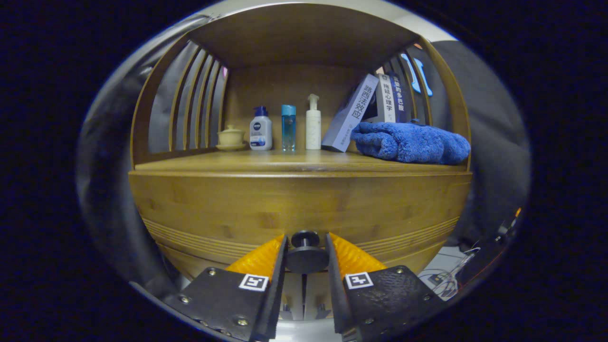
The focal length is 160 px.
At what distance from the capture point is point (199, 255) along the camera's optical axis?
0.153m

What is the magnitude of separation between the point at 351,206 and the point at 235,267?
122 mm

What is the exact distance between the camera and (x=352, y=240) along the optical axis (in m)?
0.161

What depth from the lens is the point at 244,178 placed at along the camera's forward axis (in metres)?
0.136

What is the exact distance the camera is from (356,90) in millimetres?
336

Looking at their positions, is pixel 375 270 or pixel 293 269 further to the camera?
pixel 293 269

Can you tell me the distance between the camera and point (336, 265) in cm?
9.0

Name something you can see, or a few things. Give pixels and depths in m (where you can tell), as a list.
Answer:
- saucer (231, 147): 0.386 m
- white pump bottle (313, 124): 0.428 m
- wooden bamboo-toned cabinet (199, 209): 0.143 m
- folded blue fluffy towel (411, 142): 0.157 m
- blue cap (261, 111): 0.386 m
- counter (294, 161)

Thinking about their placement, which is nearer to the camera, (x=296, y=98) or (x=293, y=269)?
(x=293, y=269)

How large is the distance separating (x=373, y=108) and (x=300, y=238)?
0.394 m

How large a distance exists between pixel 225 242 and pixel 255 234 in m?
0.047

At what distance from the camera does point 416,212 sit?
161 mm

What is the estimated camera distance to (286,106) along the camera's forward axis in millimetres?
387

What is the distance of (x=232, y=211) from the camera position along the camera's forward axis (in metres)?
0.145

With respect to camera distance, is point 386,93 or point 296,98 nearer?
point 386,93

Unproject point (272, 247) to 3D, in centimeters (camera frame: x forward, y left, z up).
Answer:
(12.0, 3.0, -7.0)

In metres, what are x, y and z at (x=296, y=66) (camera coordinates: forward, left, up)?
(0.419, 0.039, 0.454)

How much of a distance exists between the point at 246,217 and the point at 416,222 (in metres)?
0.213
